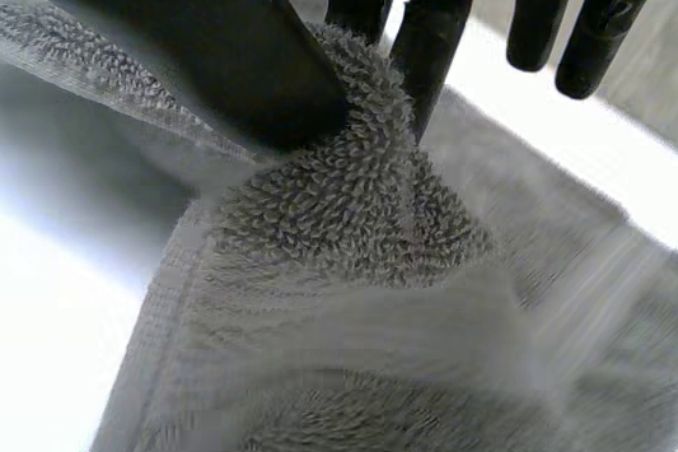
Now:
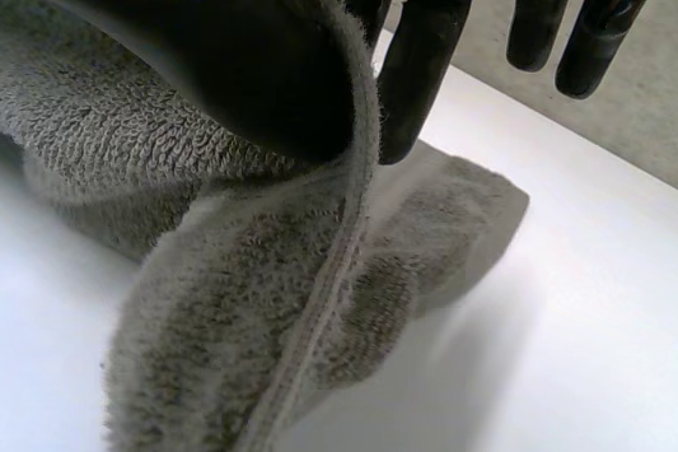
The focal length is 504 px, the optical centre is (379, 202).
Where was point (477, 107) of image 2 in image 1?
[677, 183]
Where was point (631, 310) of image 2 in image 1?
out of view
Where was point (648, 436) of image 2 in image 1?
out of view
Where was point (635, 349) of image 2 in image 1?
out of view
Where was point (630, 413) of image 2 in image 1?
out of view
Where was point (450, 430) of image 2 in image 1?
out of view
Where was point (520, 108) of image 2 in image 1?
out of view
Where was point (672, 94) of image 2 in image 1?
out of view
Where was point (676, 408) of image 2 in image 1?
out of view
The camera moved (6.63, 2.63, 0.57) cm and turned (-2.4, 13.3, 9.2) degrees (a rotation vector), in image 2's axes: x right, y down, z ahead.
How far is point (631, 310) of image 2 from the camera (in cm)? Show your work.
Match in image 1: out of view, so can't triangulate
Depth ≈ 37.1 cm
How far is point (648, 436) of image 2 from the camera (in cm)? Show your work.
Match in image 1: out of view, so can't triangulate
Depth ≈ 28.5 cm
